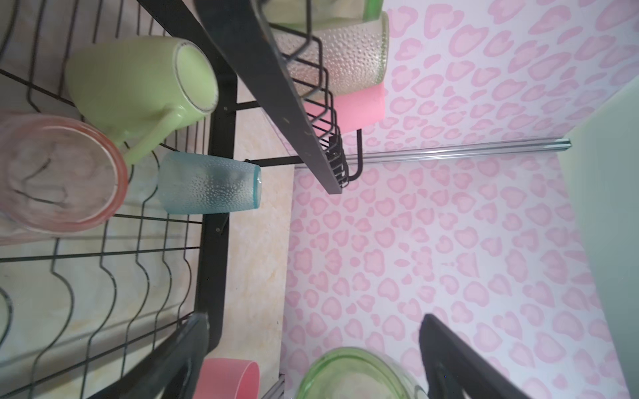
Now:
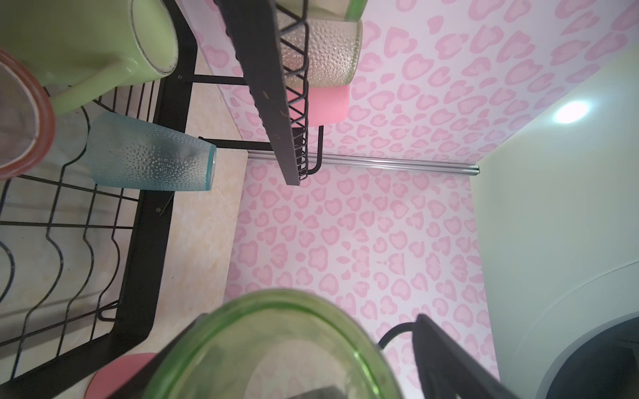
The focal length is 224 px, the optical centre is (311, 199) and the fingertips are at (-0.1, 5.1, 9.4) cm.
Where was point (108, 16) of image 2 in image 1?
[159, 76]
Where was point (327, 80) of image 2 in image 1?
[357, 85]
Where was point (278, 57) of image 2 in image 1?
[288, 83]
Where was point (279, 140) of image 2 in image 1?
[310, 157]
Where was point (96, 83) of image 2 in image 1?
[157, 132]
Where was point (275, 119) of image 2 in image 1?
[301, 139]
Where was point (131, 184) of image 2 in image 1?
[194, 210]
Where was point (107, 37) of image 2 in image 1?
[160, 93]
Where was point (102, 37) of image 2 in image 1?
[156, 94]
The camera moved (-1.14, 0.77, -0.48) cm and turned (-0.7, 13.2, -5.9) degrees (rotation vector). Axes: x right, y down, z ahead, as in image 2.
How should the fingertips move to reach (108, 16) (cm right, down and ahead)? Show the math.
Match in image 1: (159, 76)
Lens distortion: small
Corrected for the turn = (159, 76) rotated by (0.7, -13.2, 5.9) degrees = (84, 24)
Disparity in x = 84 − 108 = -24 px
Pixels from centre = 84 − 311 = -227 px
Depth = (focal length × move right − pixels from centre × move ahead) ÷ disparity = (224 × (-1.14) − (-227) × (-0.48)) ÷ (-24) = (-255.36 − 108.96) ÷ (-24) = -364.32 ÷ (-24) = 15.2 cm
Right of the camera ≈ -13.8 cm
Down from the camera ≈ -11.7 cm
Offset = (right, down, depth) − fingertips = (-13.8, -11.7, 15.2) − (-0.1, 5.1, 9.4) = (-13.7, -16.8, 5.8) cm
Is that point where the fingertips would close? no
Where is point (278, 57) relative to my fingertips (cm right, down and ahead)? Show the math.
Match in image 1: (288, 83)
Lens distortion: small
Corrected for the turn = (288, 83) rotated by (0.7, -13.2, 5.9) degrees = (247, 69)
Disparity in x = 247 − 278 = -31 px
Pixels from centre = 247 − 311 = -64 px
Depth = (focal length × move right − pixels from centre × move ahead) ÷ disparity = (224 × (-1.14) − (-64) × (-0.48)) ÷ (-31) = (-255.36 − 30.72) ÷ (-31) = -286.08 ÷ (-31) = 9.2 cm
Right of the camera ≈ -1.3 cm
Down from the camera ≈ -5.5 cm
Offset = (right, down, depth) − fingertips = (-1.3, -5.5, 9.2) − (-0.1, 5.1, 9.4) = (-1.2, -10.6, -0.2) cm
Is that point where the fingertips would close? no
